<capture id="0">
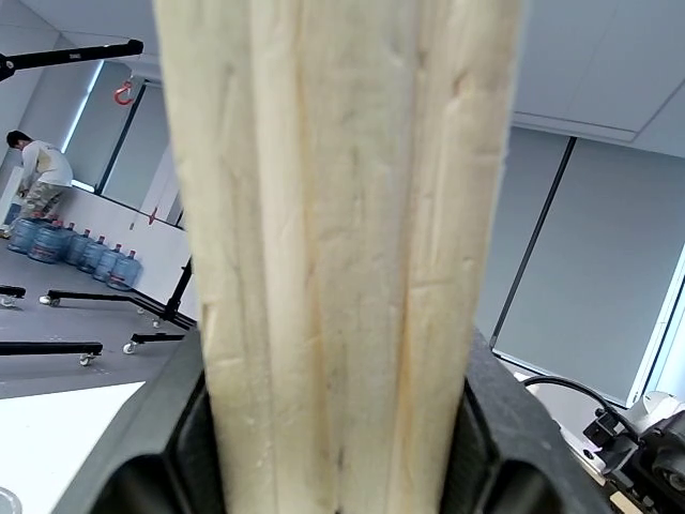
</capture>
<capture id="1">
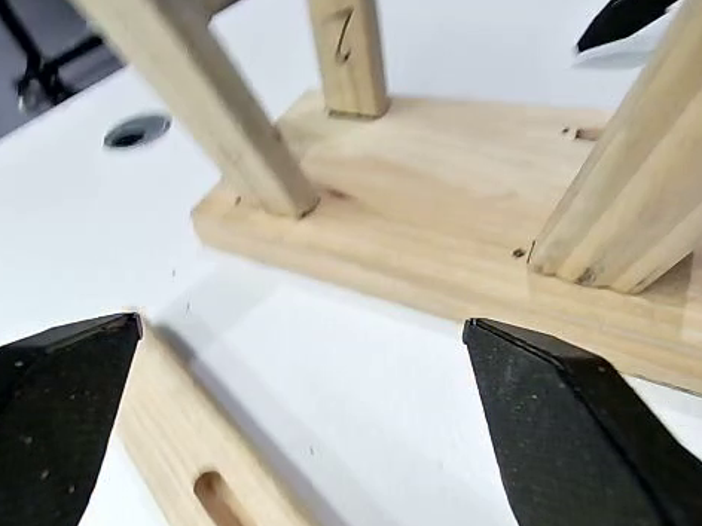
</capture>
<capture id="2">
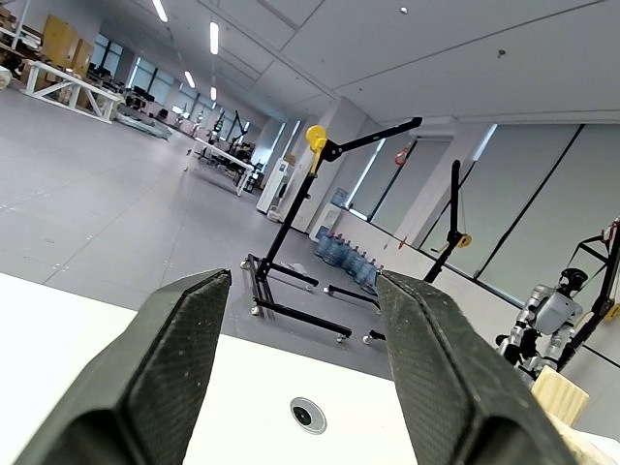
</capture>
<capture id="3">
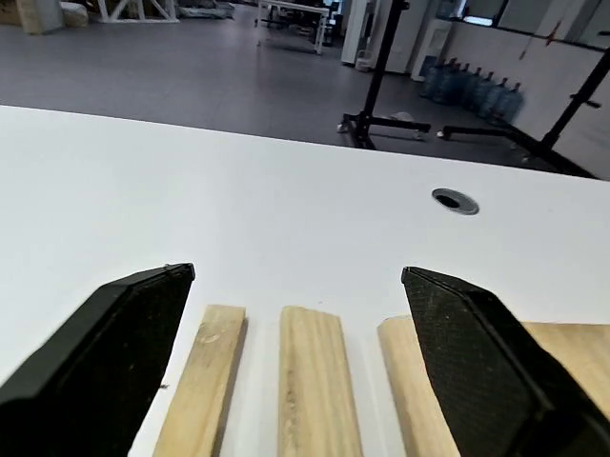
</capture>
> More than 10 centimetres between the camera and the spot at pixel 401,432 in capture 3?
Yes.
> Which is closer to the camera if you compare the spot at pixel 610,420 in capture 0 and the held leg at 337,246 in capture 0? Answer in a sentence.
Between the spot at pixel 610,420 in capture 0 and the held leg at 337,246 in capture 0, the lens is nearest to the held leg at 337,246 in capture 0.
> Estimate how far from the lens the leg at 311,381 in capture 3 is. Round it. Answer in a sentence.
The leg at 311,381 in capture 3 appears at a camera distance of 15 centimetres.
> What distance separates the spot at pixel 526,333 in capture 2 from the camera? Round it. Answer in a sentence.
The spot at pixel 526,333 in capture 2 is at a depth of 186 centimetres.
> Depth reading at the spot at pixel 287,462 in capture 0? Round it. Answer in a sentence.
The camera is separated from the spot at pixel 287,462 in capture 0 by 6 centimetres.
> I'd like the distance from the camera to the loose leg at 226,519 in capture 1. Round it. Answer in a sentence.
Measured from the camera, the loose leg at 226,519 in capture 1 is 14 centimetres away.
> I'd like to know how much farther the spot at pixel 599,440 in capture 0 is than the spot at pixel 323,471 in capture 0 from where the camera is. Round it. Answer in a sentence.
Subtracting the depth of the spot at pixel 323,471 in capture 0 from that of the spot at pixel 599,440 in capture 0 gives 17 centimetres.
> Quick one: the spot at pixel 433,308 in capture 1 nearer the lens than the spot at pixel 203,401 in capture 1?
No.
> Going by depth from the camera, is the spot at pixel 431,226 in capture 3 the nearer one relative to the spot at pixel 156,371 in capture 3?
No.
